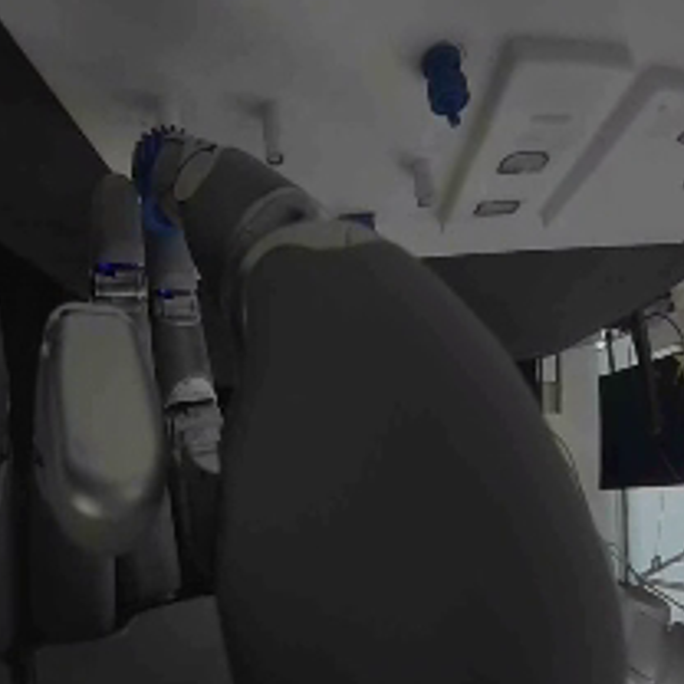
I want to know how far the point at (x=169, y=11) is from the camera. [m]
Estimated at 0.109 m.
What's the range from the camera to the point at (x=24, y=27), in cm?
Somewhere near 9.8 cm.
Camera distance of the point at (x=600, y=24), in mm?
About 126 mm.
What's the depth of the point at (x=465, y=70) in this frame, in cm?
14.8 cm.
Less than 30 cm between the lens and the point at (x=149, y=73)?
yes
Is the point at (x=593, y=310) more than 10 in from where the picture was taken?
yes
